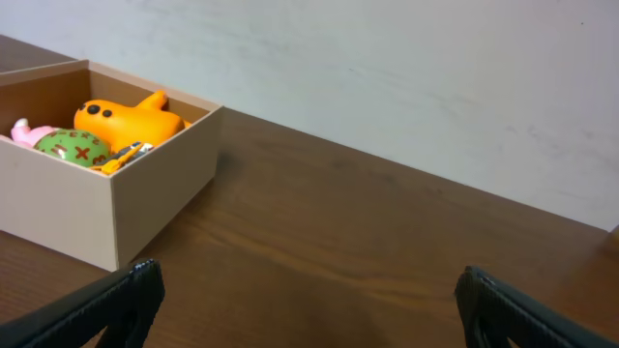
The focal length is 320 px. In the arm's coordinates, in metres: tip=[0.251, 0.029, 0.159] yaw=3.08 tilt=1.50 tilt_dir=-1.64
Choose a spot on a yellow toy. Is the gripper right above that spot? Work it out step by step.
Yellow toy: at (126, 125)
Where the gripper would land: below the picture
Error right in the picture ≈ -0.185 m
Error up in the picture ≈ 0.249 m
Picture right, in the arm's axes = (cos(yaw), sin(yaw)) = (cos(3.08), sin(3.08)) = (-0.998, 0.062)
Picture up, in the arm's axes = (-sin(yaw), cos(yaw)) = (-0.062, -0.998)
Move = error right * picture right + error up * picture up = -0.185 * (-0.998, 0.062) + 0.249 * (-0.062, -0.998) = (0.169, -0.260) m
Target = tip + move = (0.251, 0.029) + (0.169, -0.260) = (0.420, -0.231) m
Distance to move = sqrt(0.169^2 + (-0.260)^2) = 0.310 m
Lined up (within 0.02 m)? 0.310 >= 0.02, so no
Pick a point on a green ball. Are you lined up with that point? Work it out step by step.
Green ball: at (73, 145)
Where the gripper would land: below the picture
Error right in the picture ≈ -0.197 m
Error up in the picture ≈ 0.182 m
Picture right, in the arm's axes = (cos(yaw), sin(yaw)) = (cos(3.08), sin(3.08)) = (-0.998, 0.062)
Picture up, in the arm's axes = (-sin(yaw), cos(yaw)) = (-0.062, -0.998)
Move = error right * picture right + error up * picture up = -0.197 * (-0.998, 0.062) + 0.182 * (-0.062, -0.998) = (0.185, -0.194) m
Target = tip + move = (0.251, 0.029) + (0.185, -0.194) = (0.436, -0.165) m
Distance to move = sqrt(0.185^2 + (-0.194)^2) = 0.268 m
Lined up (within 0.02 m)? 0.268 >= 0.02, so no
